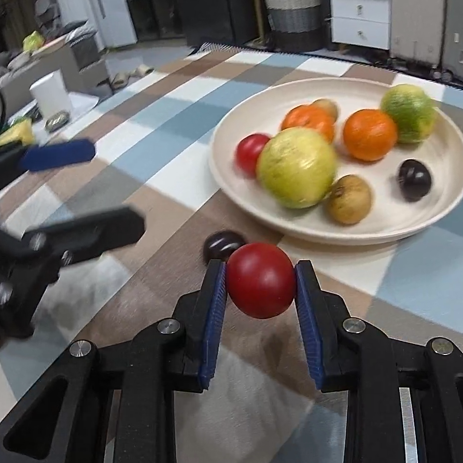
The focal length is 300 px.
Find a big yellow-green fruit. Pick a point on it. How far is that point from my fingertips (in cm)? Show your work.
Where the fingertips would meet: pixel (262, 279), depth ~ 12.9 cm
Big yellow-green fruit: pixel (297, 163), depth ~ 17.1 cm
Ahead = object depth - fingertip depth = 17.1 - 12.9 = 4.2 cm
Right of the fingertips ~ 2.1 cm
Down from the fingertips ~ -5.6 cm
Straight-line distance = sqrt(ahead**2 + right**2 + down**2) = sqrt(4.2**2 + 2.1**2 + (-5.6)**2) = 7.3 cm
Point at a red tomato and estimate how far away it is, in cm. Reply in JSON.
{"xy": [259, 273], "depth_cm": 11.2}
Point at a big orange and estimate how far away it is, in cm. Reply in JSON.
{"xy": [370, 135], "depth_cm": 20.9}
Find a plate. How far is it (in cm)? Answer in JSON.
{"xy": [394, 218], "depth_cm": 18.8}
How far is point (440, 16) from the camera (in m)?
1.161
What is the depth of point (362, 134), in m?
0.211
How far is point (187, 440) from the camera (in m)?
0.106
